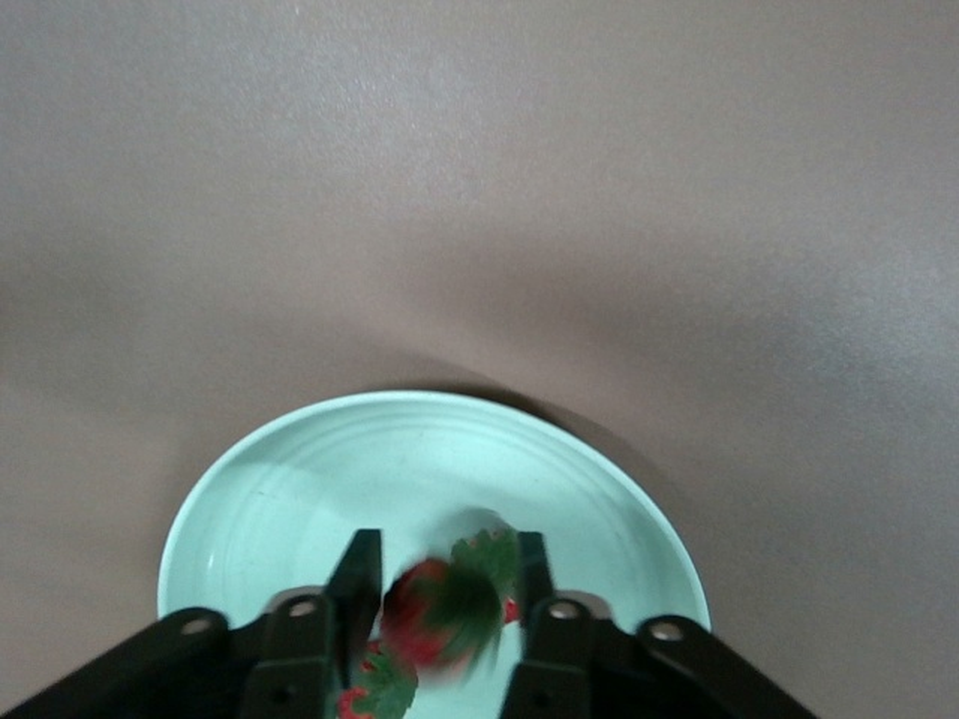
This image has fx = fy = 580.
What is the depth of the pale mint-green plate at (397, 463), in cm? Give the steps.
Actual size ≈ 16.0 cm
Opposite edges: (183, 506), (661, 512)
Apparent size = √((661 - 183)² + (512 - 506)²) = 478 px
Distance = focal length × actual size / apparent size = 580 × 16.0 / 478 = 19.4 cm
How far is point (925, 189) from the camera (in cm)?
17.6
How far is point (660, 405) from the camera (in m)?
0.202
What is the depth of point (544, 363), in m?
0.201
